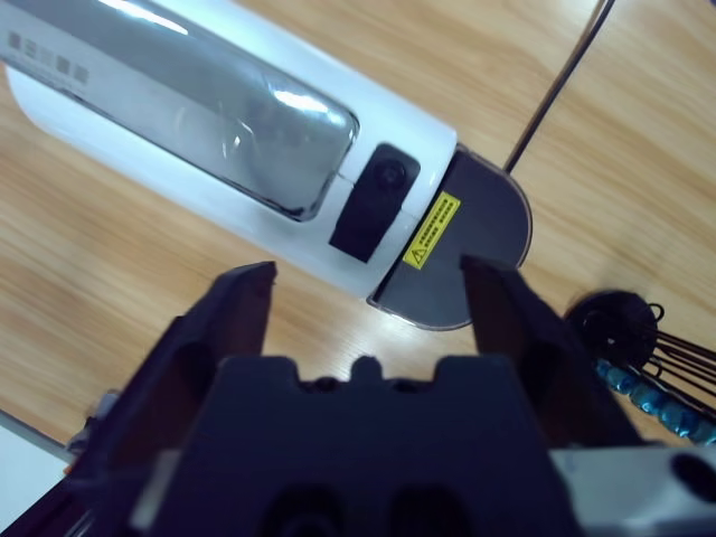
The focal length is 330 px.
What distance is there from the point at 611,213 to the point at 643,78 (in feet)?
0.453

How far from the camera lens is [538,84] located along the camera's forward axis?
332 mm

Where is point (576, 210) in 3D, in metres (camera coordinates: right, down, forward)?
(0.224, -0.077, 0.354)

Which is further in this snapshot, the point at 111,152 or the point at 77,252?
the point at 77,252

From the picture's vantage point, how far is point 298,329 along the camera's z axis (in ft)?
1.239

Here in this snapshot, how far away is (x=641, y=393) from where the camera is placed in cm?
28.9

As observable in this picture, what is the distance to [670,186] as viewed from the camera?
0.348 metres

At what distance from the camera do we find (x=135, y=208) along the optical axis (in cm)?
35.4

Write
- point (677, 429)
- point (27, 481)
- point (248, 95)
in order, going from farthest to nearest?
point (27, 481) → point (677, 429) → point (248, 95)

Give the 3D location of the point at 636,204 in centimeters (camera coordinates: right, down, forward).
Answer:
(28.8, -8.5, 35.2)

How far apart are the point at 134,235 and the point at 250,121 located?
0.306 meters

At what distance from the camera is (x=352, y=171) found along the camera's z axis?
0.438 ft

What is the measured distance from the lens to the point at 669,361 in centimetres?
37.5

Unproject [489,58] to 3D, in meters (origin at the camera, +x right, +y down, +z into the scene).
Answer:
(0.122, -0.223, 0.328)

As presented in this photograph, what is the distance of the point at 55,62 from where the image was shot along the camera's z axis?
12.8cm

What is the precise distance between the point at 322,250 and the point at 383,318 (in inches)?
9.32

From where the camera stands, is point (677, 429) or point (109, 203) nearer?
point (677, 429)

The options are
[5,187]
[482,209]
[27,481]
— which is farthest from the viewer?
[27,481]

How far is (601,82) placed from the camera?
331 millimetres

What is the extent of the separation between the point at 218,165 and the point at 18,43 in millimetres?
97

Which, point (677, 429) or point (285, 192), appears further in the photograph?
point (677, 429)

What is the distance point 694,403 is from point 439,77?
0.358 meters

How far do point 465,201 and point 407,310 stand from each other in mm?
71
